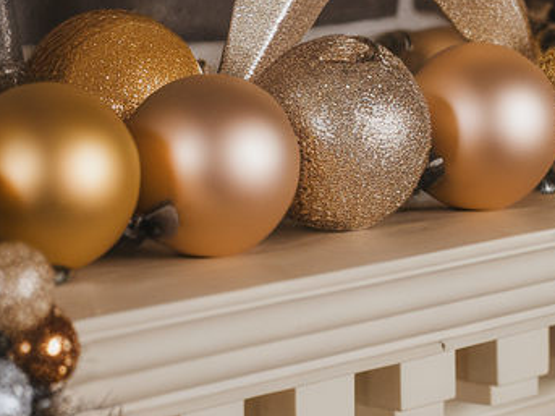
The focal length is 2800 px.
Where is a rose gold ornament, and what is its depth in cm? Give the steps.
Position in the image: (217, 162)
Edges: (186, 80), (248, 250)
Apparent size = sqrt((248 - 186)**2 + (250 - 80)**2) = 181 px
Real size ~ 7.5 cm
Distance from the camera = focal length * real size / apparent size = 2800 * 7.5 / 181 = 116.0 cm
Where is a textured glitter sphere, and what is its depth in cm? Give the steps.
Position in the image: (350, 128)
Edges: (329, 38), (372, 225)
Apparent size = sqrt((372 - 329)**2 + (225 - 38)**2) = 192 px
Real size ~ 8.5 cm
Distance from the camera = focal length * real size / apparent size = 2800 * 8.5 / 192 = 124.0 cm
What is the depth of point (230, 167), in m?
1.160
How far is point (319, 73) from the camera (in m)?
1.223
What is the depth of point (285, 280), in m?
1.161
